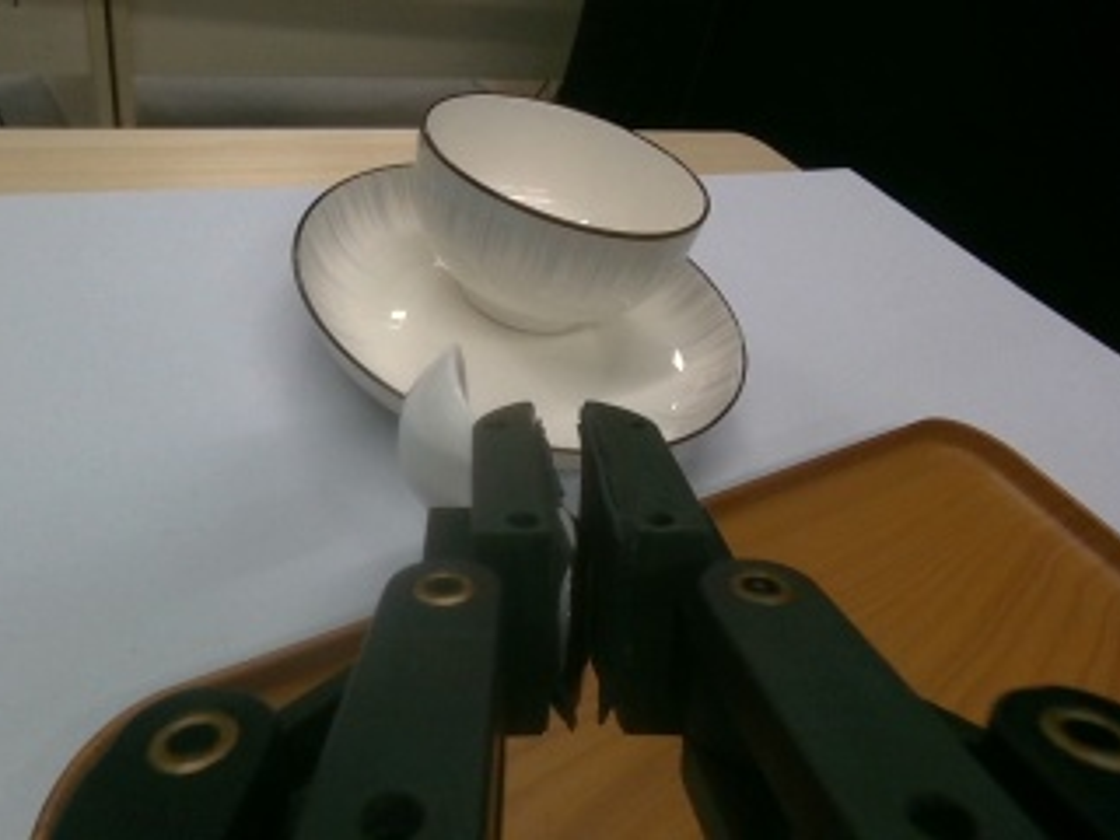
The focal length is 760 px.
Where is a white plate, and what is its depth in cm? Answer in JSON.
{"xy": [652, 362], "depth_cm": 31.2}
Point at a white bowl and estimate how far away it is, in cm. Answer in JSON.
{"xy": [607, 190], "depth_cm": 32.6}
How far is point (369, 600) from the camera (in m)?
0.216
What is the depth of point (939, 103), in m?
0.857
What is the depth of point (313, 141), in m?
0.446
